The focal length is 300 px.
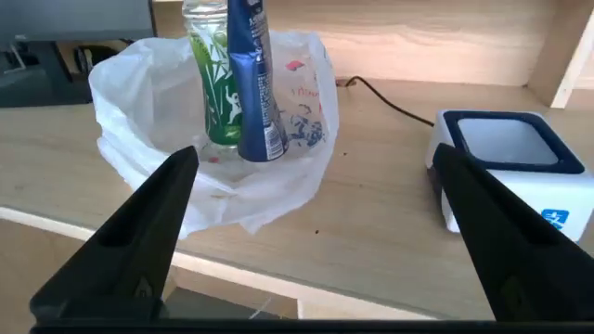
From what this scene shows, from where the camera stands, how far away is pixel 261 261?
258mm

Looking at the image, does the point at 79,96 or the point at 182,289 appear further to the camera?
the point at 182,289

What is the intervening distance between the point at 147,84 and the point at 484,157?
0.34 metres

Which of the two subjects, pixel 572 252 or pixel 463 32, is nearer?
pixel 572 252

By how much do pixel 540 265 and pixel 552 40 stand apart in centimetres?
60.4

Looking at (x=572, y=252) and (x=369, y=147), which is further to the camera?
(x=369, y=147)

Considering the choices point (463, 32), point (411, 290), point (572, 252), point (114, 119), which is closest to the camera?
point (572, 252)

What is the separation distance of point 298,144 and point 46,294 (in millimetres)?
356

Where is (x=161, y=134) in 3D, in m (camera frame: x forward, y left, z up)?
(0.374, 0.166, 0.038)

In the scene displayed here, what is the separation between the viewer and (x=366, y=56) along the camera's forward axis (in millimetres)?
621

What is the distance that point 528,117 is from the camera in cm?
30.0

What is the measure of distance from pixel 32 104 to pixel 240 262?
0.65m

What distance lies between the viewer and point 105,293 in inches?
2.39

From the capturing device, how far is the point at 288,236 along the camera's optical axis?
0.28m

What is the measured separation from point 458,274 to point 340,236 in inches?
3.87

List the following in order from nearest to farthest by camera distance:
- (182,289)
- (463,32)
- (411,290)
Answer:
(411,290) < (463,32) < (182,289)

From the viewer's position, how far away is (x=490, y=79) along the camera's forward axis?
583mm

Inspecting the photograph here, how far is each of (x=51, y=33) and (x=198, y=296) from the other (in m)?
1.09

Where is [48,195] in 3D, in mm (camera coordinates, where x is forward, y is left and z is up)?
(355, 290, -34)

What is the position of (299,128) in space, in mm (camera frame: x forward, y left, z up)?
(441, -4, 54)

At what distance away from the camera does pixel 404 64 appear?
0.61m

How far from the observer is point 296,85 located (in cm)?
48.2

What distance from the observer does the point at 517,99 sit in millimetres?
521
